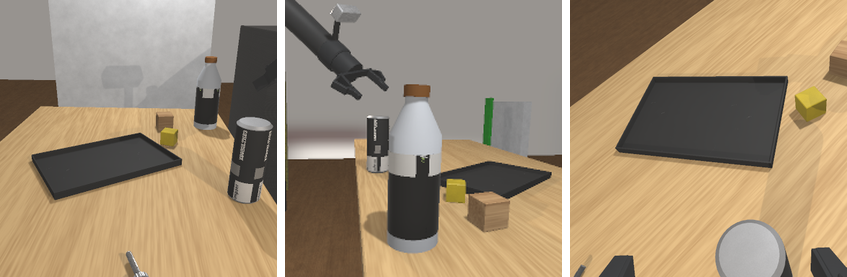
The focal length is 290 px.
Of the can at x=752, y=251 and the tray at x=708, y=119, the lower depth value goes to the can.
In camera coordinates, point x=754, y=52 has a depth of 55 centimetres.
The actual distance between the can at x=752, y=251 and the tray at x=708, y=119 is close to 29 centimetres.
